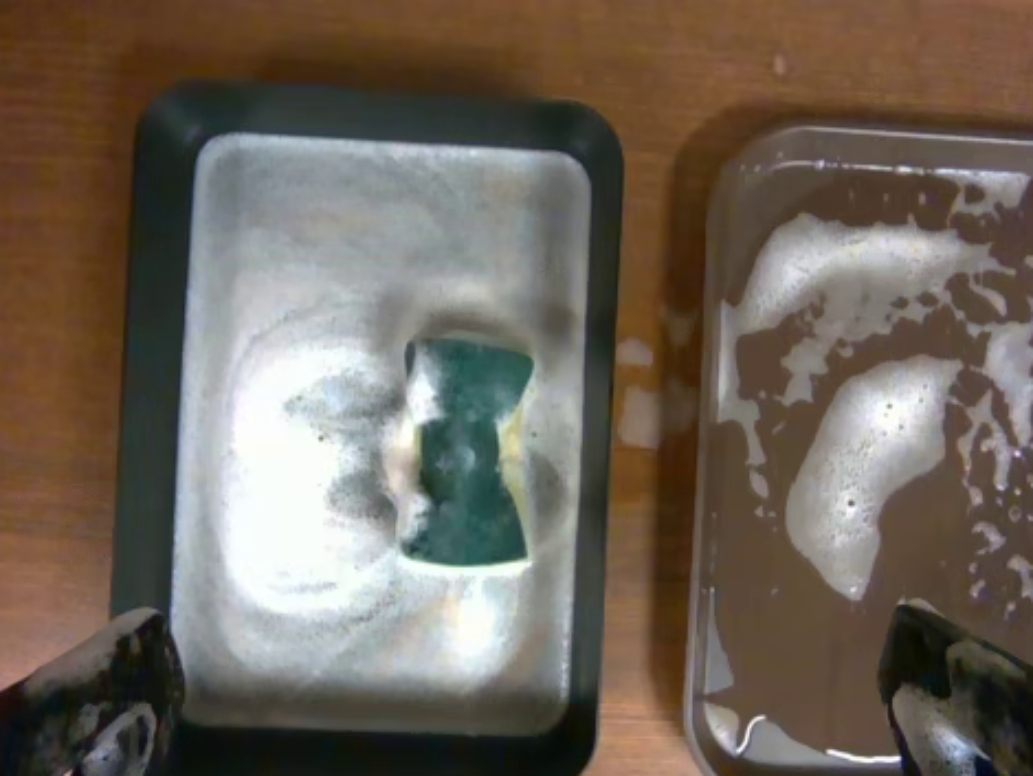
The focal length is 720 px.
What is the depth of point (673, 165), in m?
0.322
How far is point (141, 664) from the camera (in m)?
0.086
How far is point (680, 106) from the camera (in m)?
0.323
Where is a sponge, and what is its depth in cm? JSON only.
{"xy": [469, 528], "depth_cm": 28.0}
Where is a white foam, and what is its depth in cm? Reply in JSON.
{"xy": [878, 442], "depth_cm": 32.3}
